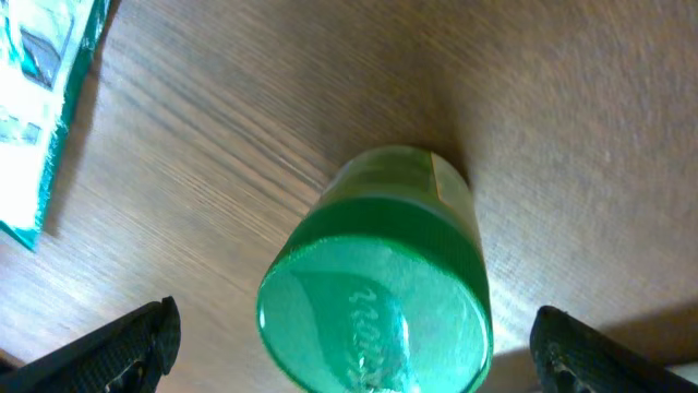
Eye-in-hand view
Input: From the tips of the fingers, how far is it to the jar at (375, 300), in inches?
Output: 0.5
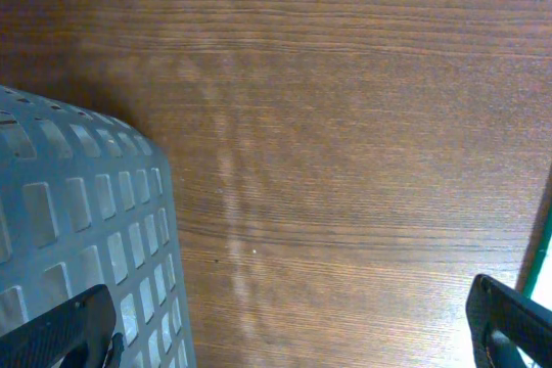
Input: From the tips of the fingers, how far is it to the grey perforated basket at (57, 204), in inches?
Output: 4.5
